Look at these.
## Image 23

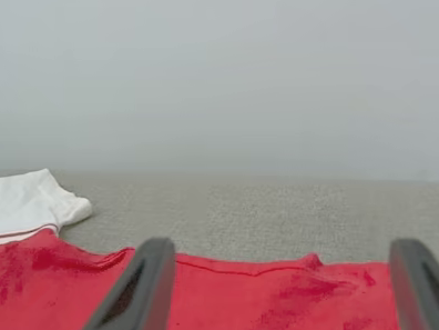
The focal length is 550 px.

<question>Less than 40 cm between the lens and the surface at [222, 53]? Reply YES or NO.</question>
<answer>NO</answer>
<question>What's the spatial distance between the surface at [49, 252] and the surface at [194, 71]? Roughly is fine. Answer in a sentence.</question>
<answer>The actual distance between the surface at [49, 252] and the surface at [194, 71] is close to 33 cm.</answer>
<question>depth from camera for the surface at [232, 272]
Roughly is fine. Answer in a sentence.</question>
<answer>The picture puts the surface at [232, 272] at a depth of 34 cm.</answer>
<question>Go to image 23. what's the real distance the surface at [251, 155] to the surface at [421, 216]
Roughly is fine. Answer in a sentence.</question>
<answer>Measured in 3D, the distance from the surface at [251, 155] to the surface at [421, 216] is 32 cm.</answer>
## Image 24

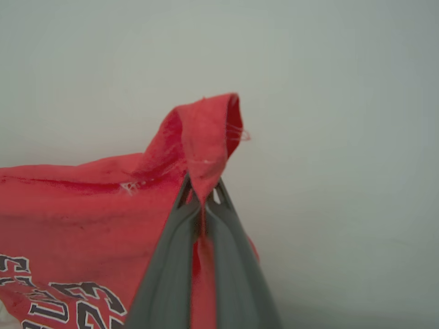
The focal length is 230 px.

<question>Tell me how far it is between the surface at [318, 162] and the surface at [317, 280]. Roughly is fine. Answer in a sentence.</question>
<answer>From the surface at [318, 162] to the surface at [317, 280] it is 20 cm.</answer>
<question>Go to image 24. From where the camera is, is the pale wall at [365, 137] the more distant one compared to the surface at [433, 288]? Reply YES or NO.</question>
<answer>NO</answer>
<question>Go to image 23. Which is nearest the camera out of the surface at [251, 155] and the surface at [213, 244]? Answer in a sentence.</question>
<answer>Of the two, the surface at [251, 155] and the surface at [213, 244], the one nearest the camera is the surface at [213, 244].</answer>
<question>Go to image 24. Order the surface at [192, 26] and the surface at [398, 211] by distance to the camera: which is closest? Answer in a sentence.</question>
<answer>Of the surface at [192, 26] and the surface at [398, 211], the one in front from the camera's view is the surface at [192, 26].</answer>
